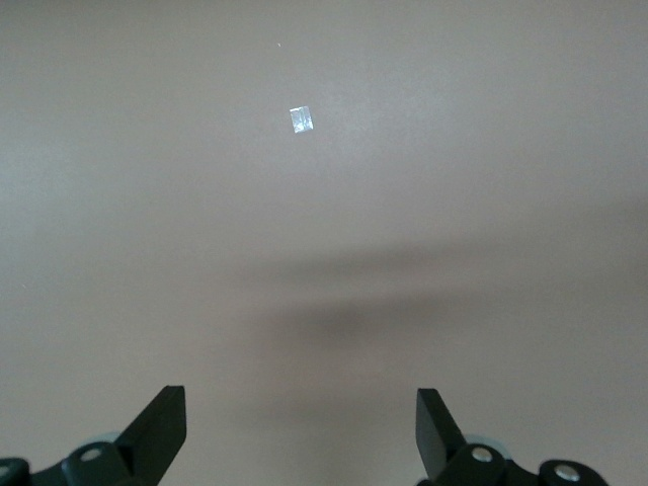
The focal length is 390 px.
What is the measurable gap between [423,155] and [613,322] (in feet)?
1.090

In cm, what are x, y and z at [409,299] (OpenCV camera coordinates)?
(11.1, 7.0, 52.8)

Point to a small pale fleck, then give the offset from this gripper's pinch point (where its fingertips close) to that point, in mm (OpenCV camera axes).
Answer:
[301,120], offset (-22, -221, 329)

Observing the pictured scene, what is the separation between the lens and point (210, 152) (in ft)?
1.681

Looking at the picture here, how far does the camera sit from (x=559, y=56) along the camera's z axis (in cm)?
45.1

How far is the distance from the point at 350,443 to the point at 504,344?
0.870 feet

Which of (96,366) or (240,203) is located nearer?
(240,203)

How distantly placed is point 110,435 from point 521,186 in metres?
0.706

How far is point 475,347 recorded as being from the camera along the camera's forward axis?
533 millimetres

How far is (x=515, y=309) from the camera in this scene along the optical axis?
0.517 m

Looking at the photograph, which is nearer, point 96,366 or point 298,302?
point 298,302

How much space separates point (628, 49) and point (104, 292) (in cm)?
73.8

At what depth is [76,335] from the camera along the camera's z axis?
0.587 m

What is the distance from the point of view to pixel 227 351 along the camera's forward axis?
0.569 metres

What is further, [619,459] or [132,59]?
[619,459]

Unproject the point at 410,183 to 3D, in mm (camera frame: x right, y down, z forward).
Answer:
(106, -81, 497)

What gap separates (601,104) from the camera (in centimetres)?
45.8

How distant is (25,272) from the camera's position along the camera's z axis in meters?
0.574
